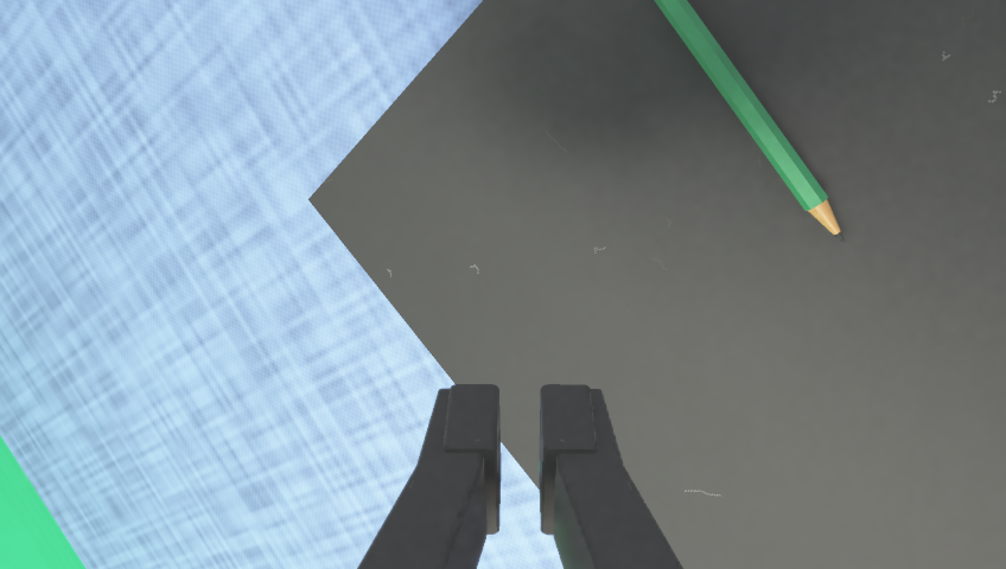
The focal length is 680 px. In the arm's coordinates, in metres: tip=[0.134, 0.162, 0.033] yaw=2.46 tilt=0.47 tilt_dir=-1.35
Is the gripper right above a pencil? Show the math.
Pencil: at (750, 112)
Spot straight below the gripper: (638, 274)
Offset right in the picture ≈ 0.030 m
Offset up in the picture ≈ 0.055 m
Picture right, in the arm's axes = (cos(yaw), sin(yaw)) = (cos(2.46), sin(2.46)) = (-0.777, 0.630)
Picture up, in the arm's axes = (-sin(yaw), cos(yaw)) = (-0.630, -0.777)
Move = offset right × picture right + offset up × picture up = 0.030 × (-0.777, 0.630) + 0.055 × (-0.630, -0.777) = (-0.058, -0.024) m
Target = tip + move = (0.134, 0.162) + (-0.058, -0.024) = (0.076, 0.138) m
Length of the move = √((-0.058)² + (-0.024)²) = 0.063 m
Lined up (within 0.02 m)? 0.063 ≥ 0.02, so no
